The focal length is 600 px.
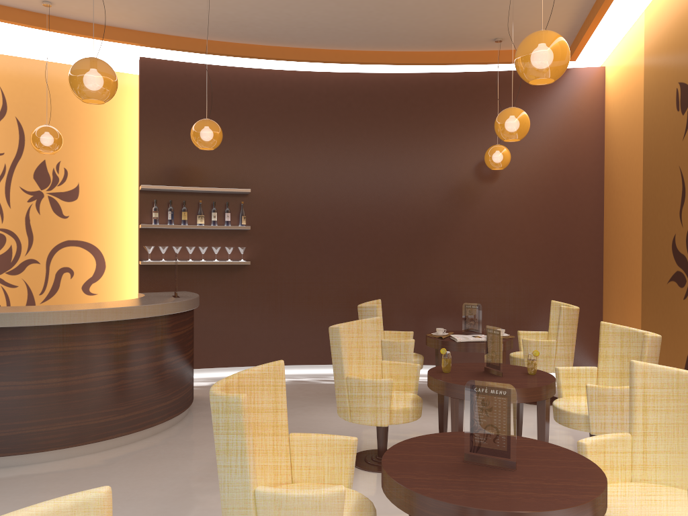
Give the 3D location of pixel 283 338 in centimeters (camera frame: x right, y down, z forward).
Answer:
(-75, 102, 748)

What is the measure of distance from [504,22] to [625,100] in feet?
5.05

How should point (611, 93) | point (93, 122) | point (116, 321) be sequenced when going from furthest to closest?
point (93, 122)
point (611, 93)
point (116, 321)

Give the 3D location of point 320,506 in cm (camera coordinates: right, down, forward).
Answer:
(-8, 89, 213)

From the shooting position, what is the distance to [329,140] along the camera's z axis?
7522 mm

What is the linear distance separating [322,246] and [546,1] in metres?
3.68

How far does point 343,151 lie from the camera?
754cm

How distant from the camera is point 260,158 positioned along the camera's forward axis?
291 inches

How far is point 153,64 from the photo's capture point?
23.0 feet

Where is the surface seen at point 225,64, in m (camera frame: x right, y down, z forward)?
(-1.49, -2.43, 7.50)

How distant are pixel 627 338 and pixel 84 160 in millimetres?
6334

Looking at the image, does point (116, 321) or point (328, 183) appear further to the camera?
point (328, 183)

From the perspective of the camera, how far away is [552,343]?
5.85 metres

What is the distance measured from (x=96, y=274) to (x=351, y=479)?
18.8 ft

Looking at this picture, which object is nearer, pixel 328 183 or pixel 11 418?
pixel 11 418

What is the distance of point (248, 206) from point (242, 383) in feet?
16.2

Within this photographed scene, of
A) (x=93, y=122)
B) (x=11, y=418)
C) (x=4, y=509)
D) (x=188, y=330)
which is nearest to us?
(x=4, y=509)

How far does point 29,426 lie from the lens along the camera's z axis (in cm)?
422

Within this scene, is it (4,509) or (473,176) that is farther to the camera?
(473,176)

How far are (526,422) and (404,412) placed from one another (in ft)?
6.00

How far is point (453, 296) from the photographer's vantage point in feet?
24.7

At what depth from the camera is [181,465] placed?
4.25 m

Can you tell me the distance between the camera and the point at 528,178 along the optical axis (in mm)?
7392
